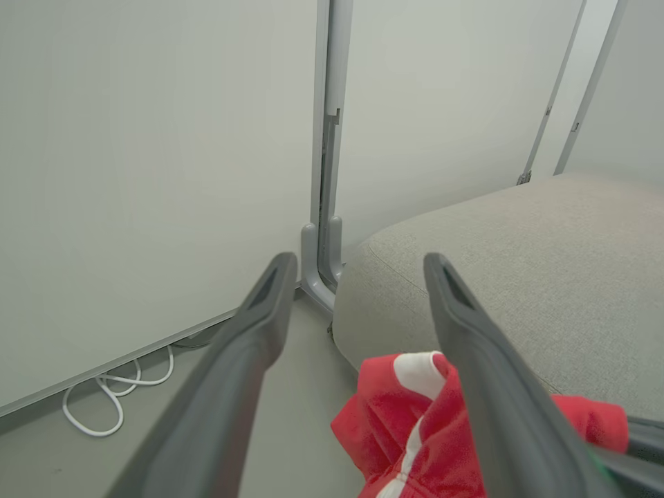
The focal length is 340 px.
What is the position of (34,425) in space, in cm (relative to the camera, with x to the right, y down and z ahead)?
(-52.8, 31.3, 63.9)

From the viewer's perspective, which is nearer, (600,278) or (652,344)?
(652,344)

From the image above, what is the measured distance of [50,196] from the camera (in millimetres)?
497

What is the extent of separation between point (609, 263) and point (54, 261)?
2.777 ft

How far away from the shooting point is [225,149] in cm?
61.3

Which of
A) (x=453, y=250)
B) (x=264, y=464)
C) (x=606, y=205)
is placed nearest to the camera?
(x=453, y=250)

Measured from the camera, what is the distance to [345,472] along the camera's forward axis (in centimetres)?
57.5

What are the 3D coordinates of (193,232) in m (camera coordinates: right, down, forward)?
(-0.252, -0.032, 0.650)

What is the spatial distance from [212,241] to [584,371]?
62.7 cm

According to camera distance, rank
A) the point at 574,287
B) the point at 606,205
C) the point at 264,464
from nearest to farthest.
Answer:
the point at 574,287 → the point at 264,464 → the point at 606,205

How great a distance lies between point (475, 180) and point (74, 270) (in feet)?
3.82

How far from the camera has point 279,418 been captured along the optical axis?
65.9 centimetres

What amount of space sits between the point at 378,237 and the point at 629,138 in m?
1.18

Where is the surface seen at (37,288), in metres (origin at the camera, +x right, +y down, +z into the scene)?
(-0.439, 0.058, 0.540)

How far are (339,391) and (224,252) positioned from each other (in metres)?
0.37

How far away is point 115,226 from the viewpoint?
567 mm

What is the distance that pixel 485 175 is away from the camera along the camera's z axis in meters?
1.23

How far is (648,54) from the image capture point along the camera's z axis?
37.74 inches

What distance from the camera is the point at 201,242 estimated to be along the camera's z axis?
67.0 cm

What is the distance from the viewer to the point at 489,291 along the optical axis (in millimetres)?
433

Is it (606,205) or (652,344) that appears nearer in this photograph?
(652,344)

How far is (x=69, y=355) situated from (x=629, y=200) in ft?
3.94

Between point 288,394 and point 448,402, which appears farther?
point 288,394
